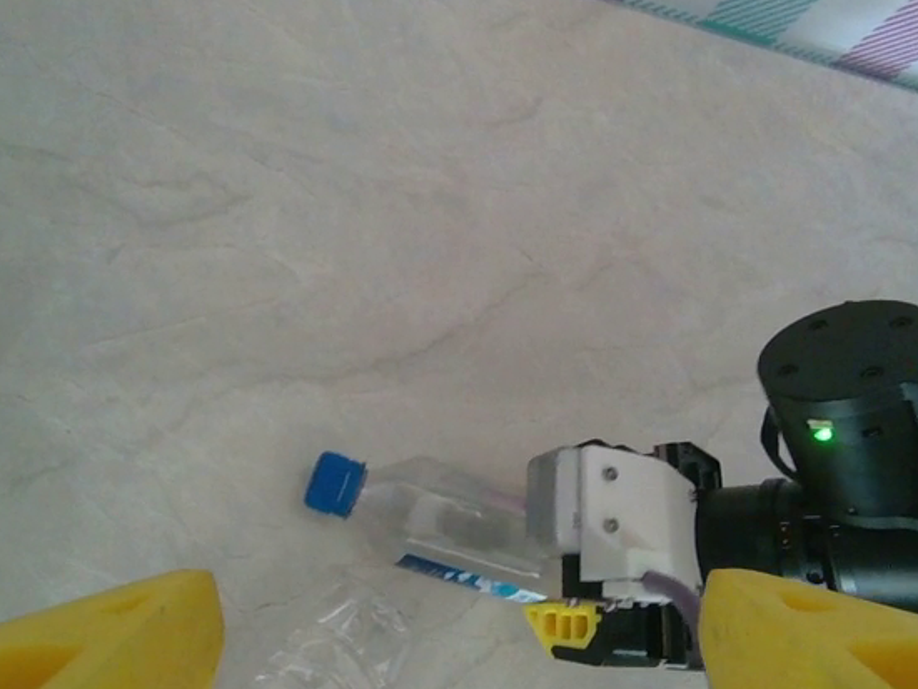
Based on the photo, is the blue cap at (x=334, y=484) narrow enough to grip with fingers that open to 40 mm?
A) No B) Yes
B
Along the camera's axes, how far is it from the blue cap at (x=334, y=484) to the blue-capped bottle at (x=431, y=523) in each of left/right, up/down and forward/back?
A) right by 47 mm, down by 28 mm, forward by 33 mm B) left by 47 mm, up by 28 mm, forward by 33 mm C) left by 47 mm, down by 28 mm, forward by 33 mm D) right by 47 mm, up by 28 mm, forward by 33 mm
A
